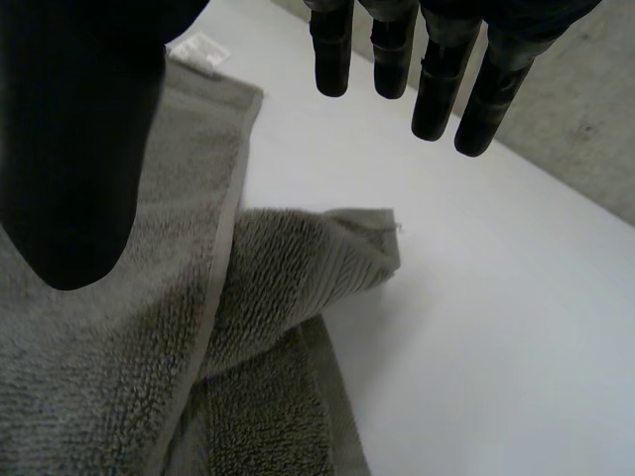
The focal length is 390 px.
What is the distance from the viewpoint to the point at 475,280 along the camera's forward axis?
1.017ft

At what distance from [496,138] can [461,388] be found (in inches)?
19.74

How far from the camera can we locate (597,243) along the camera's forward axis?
1.486ft

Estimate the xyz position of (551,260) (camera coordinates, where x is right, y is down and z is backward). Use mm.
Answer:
(232, 25, -379)

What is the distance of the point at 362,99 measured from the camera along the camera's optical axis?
21.66 inches

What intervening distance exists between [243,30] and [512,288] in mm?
533

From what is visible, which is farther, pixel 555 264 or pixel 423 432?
pixel 555 264

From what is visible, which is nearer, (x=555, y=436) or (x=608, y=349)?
(x=555, y=436)

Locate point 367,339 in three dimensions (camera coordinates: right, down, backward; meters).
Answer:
(0.031, 0.062, -0.229)

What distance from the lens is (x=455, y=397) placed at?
21.9cm

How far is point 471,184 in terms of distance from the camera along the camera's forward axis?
0.454 meters

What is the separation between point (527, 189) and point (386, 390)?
405 millimetres

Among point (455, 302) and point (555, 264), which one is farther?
point (555, 264)

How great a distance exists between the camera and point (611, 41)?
0.494 meters

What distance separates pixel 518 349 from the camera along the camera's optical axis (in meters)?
0.264

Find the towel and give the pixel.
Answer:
[100,377]

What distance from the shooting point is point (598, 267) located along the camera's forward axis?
1.329 ft

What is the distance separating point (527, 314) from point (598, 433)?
0.288 feet
